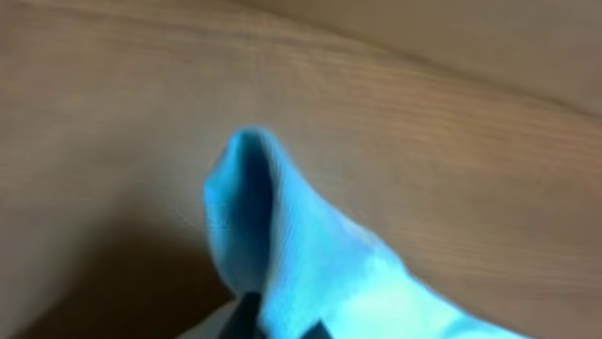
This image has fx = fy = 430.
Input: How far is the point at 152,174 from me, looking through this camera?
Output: Looks like 26.0 cm.
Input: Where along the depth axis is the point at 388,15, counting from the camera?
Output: Around 29.6 cm.
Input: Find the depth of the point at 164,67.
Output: Maybe 27.5 cm.
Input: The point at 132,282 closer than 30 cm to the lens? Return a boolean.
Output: true
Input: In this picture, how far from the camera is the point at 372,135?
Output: 31.8 cm from the camera.
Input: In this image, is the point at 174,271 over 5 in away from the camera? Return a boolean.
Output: true
